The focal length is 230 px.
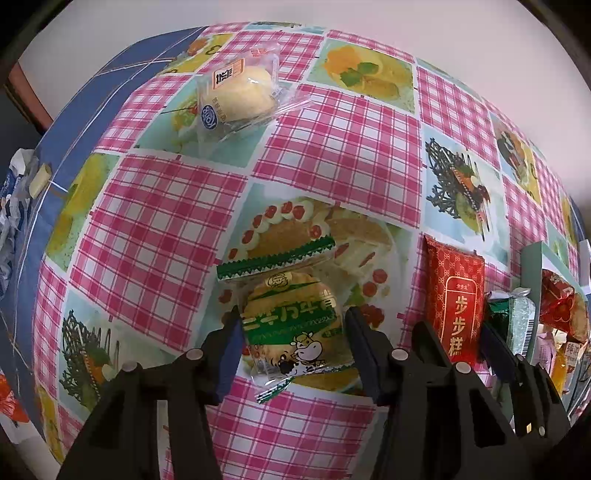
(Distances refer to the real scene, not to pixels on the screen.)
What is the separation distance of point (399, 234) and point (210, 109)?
151 millimetres

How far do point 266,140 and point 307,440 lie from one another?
0.21 m

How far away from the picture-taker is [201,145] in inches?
5.87

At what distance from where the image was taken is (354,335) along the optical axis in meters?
0.10

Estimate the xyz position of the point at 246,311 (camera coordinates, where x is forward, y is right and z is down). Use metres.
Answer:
(0.107, -0.023, 0.028)

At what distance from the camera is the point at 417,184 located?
0.15 meters

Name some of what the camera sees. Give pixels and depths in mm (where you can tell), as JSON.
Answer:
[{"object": "cartoon cow", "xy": [307, 351], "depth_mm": 102}, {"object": "clear-wrapped yellow bun", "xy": [240, 96]}]

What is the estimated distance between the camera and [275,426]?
4.21 inches

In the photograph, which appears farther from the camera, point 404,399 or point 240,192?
point 240,192

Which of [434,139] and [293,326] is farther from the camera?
[434,139]

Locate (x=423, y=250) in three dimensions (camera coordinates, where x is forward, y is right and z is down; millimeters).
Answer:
(138, 88, -2)

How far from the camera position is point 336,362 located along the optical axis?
102 millimetres

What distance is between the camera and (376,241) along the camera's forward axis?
138 millimetres

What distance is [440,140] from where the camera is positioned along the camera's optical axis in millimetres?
166

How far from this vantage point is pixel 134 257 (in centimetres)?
12.5

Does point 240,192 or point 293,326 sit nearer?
point 293,326

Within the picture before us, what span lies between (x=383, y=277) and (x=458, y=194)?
110 mm

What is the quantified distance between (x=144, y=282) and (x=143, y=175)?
0.08 metres
